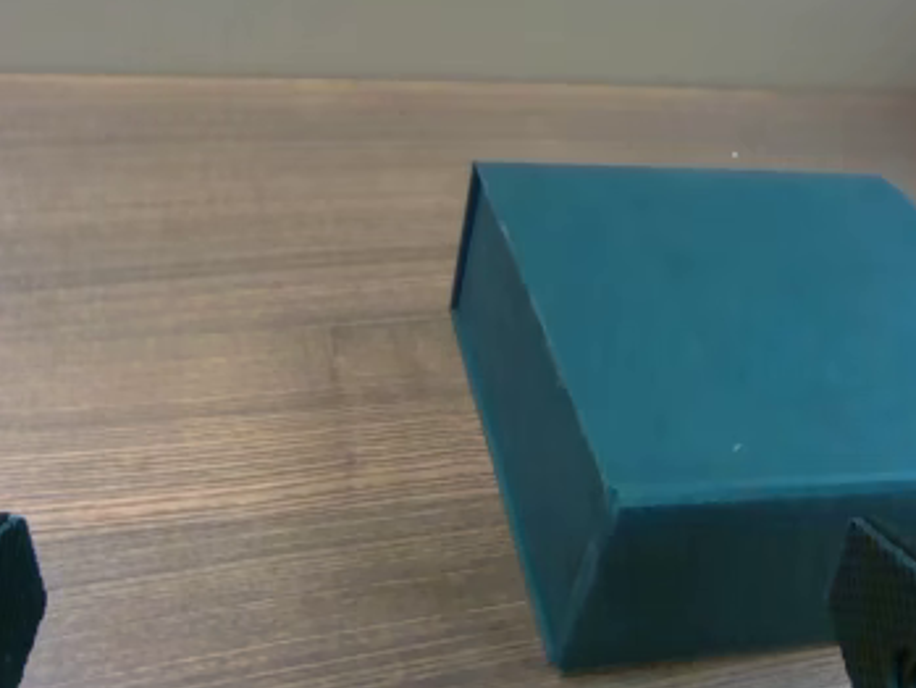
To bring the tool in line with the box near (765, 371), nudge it right.
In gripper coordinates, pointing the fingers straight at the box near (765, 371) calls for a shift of 103 mm right and 79 mm down.
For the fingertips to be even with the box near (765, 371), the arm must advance 155 mm.
